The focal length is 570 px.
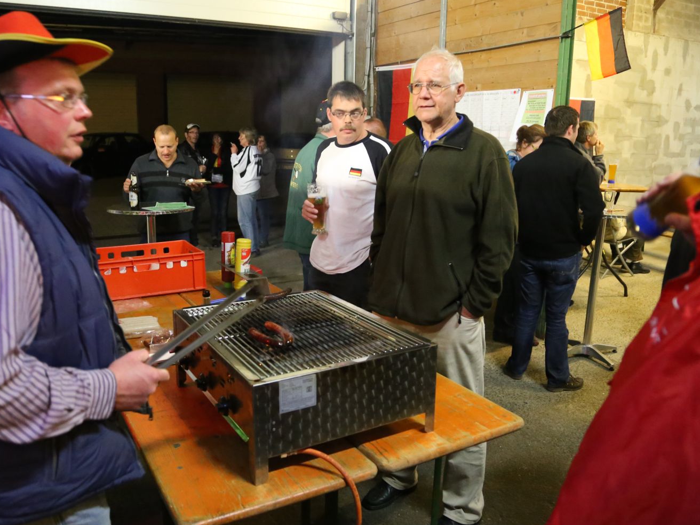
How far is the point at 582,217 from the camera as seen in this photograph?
409 centimetres

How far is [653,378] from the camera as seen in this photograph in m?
0.76

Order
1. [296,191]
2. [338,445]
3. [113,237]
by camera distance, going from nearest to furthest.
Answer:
1. [338,445]
2. [296,191]
3. [113,237]

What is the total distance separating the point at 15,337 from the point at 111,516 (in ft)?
6.85

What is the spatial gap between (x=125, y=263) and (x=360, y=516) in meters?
2.03

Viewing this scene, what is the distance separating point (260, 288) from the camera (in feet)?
5.81

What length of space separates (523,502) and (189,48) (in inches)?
617

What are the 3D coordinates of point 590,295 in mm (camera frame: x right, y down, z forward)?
(2047, 284, 4945)

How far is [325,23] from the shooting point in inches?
268

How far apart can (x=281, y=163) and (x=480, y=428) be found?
1184 centimetres

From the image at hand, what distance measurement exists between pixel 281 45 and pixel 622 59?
8.34 meters

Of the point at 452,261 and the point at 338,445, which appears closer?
the point at 338,445

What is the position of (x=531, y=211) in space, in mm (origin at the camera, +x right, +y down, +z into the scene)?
(1313, -371, 4183)

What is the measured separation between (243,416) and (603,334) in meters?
4.86

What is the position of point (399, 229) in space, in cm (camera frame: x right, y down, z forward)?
(22, -15, 258)

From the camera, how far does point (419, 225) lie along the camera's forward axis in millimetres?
2506

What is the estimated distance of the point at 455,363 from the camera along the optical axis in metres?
2.55

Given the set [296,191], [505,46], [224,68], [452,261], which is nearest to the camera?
[452,261]

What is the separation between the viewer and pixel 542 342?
524 centimetres

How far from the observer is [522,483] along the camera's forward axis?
10.2ft

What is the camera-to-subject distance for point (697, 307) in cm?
74

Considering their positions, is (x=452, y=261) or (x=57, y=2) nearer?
(x=452, y=261)

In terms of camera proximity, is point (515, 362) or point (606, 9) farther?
point (606, 9)
